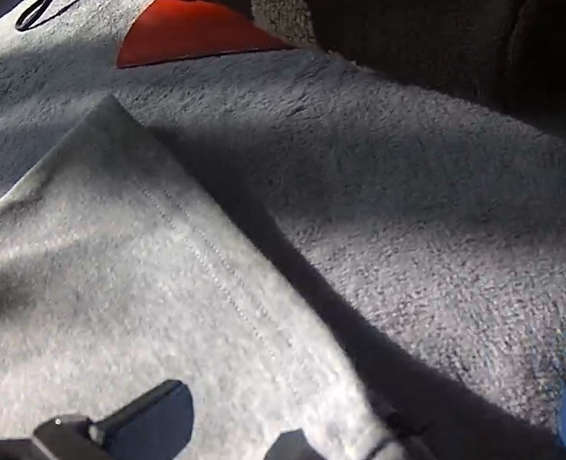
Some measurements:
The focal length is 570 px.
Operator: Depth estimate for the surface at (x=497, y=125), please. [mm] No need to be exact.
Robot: 200 millimetres
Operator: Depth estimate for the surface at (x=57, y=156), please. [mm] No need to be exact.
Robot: 258 millimetres
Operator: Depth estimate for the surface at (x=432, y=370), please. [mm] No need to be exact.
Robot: 160 millimetres
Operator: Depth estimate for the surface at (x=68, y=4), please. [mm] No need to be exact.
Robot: 444 millimetres
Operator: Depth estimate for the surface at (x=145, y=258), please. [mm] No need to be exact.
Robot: 226 millimetres
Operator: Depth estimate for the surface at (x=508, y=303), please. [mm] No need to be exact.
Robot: 161 millimetres
